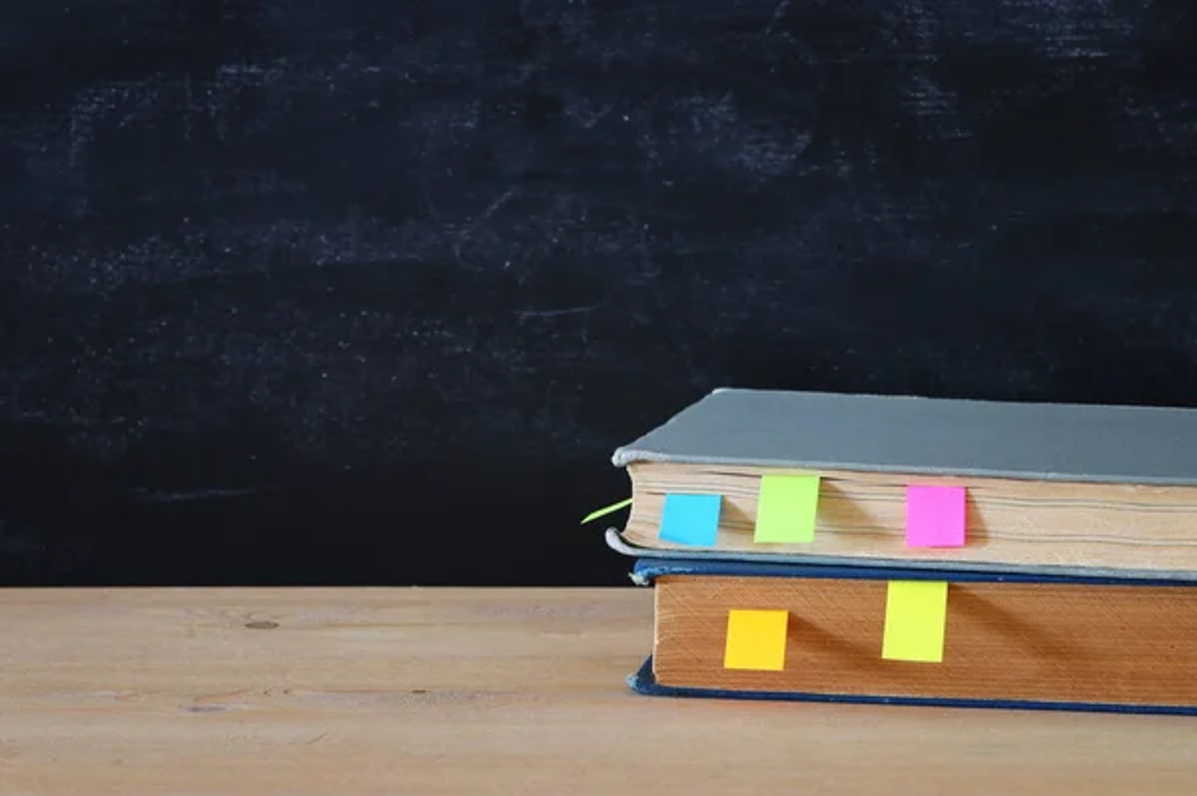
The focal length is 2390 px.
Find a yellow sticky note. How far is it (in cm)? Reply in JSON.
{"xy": [914, 621], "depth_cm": 79.1}
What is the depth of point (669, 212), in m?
1.00
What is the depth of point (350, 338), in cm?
101.3
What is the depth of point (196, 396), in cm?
101.8
